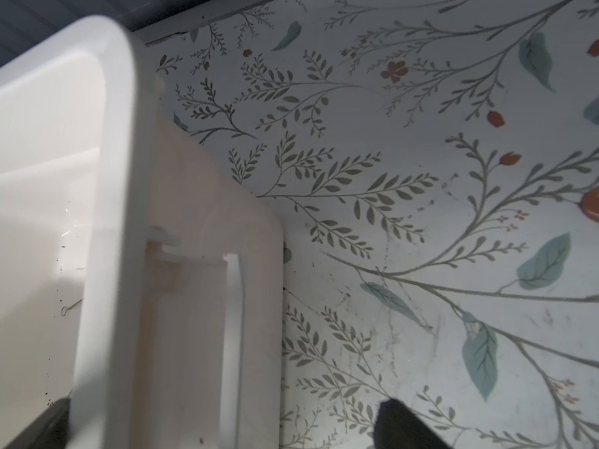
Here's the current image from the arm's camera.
Q1. distance camera the white bin located at <108, 244>
(Unit: cm)
A1. around 8.0 centimetres

Q2. Give me the range from the camera to the surface at <129, 183>. (Unit: cm)
A2. around 8.3 centimetres

Q3. The white bin located at <108, 244> and the surface at <504, 172>: distance? (Unit: cm)
A3. around 20.9 centimetres

Q4. what is distance of the surface at <416, 242> to the camera
(Unit: cm)
A4. around 22.1 centimetres

Q5. Can you tell how far the surface at <237, 98> is from the camera? (Unit: cm)
A5. around 28.6 centimetres

Q6. Tell me the distance between the camera and the surface at <504, 172>. (Unit: cm)
A6. around 21.3 centimetres

Q7. Does the surface at <312, 413> lie farther from the camera than the surface at <6, 338>? Write 1 for yes and 0 for no.
A7. 0

Q8. what depth is the surface at <564, 424> at
(Unit: cm)
A8. around 18.7 centimetres

